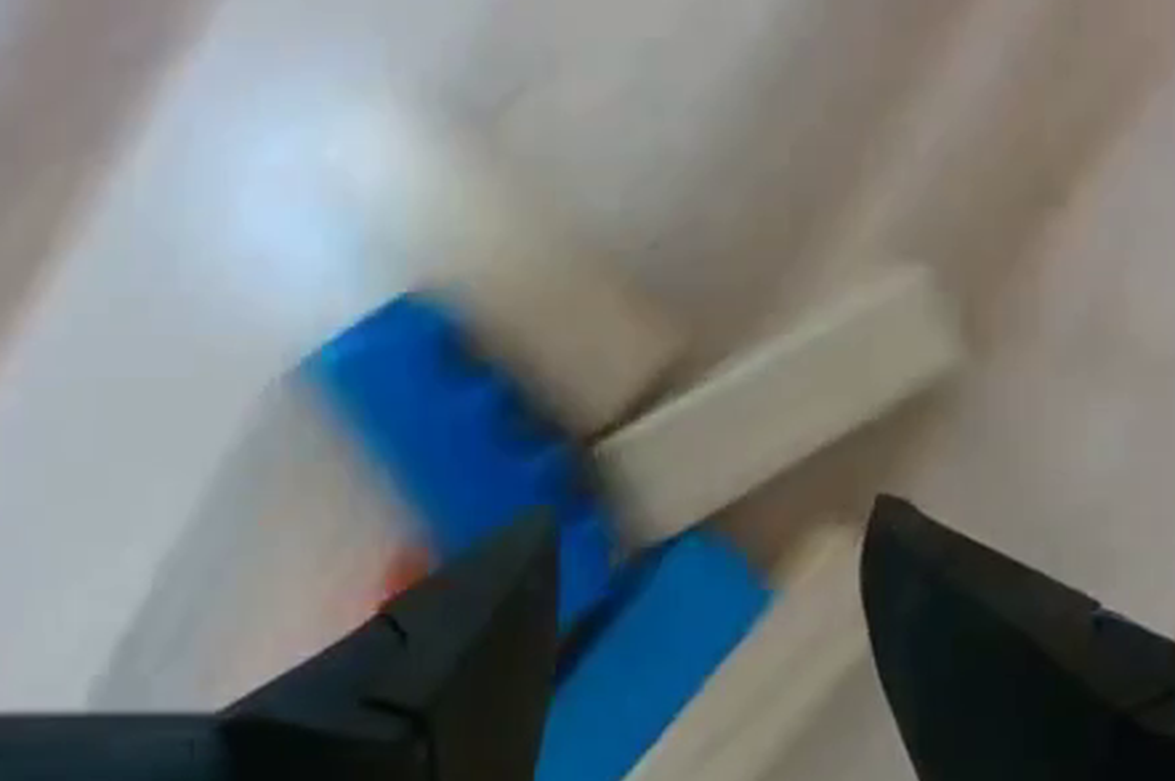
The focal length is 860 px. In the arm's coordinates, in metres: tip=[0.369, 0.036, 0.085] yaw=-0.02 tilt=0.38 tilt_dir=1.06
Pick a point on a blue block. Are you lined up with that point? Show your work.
Blue block: pixel (692, 596)
Spot straight below the gripper: (620, 486)
Gap right in the image ≈ 0.015 m
Gap up in the image ≈ -0.024 m
Image right, in the arm's axes = (cos(yaw), sin(yaw)) = (cos(-0.02), sin(-0.02)) = (1.000, -0.020)
Image up, in the arm's axes = (-sin(yaw), cos(yaw)) = (0.020, 1.000)
Move = gap right × image right + gap up × image up = 0.015 × (1.000, -0.020) + (-0.024) × (0.020, 1.000) = (0.015, -0.024) m
Goal = tip + move = (0.369, 0.036) + (0.015, -0.024) = (0.384, 0.012) m
Distance to move = √(0.015² + (-0.024)²) = 0.028 m
Lined up (within 0.02 m)? 0.028 ≥ 0.02, so no
